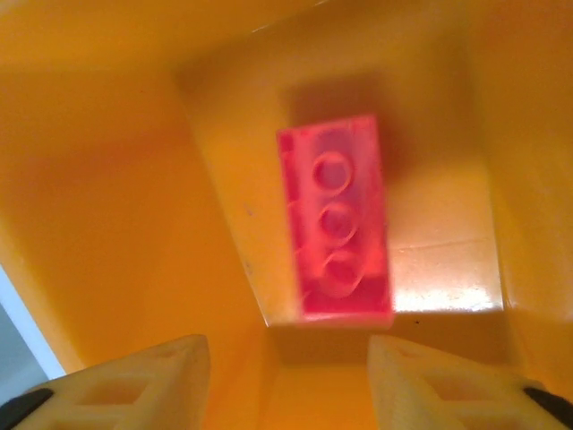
Operator: Tell me how far it is between the point at (x=309, y=132) and the point at (x=463, y=107). (in centimetres)
Robot: 4.6 centimeters
Operator: Range to the point at (x=235, y=142)? (in centimetres)
Robot: 12.9 centimeters
Operator: Compute the depth of the point at (x=278, y=259) in camera coordinates. (in centimetres)
Robot: 14.6 centimeters
Operator: Work out how far the point at (x=309, y=132) is from the camera's viewpoint. (in centimetres)
Robot: 10.6 centimeters
Operator: The point at (x=281, y=75) or the point at (x=228, y=242), which one's closer?
Robot: The point at (x=281, y=75)
Operator: Give me the depth of the point at (x=463, y=107). (in centimetres)
Robot: 10.3 centimeters
Operator: I'd like the distance from the camera to the point at (x=293, y=118). (in centimetres)
Robot: 11.9 centimeters
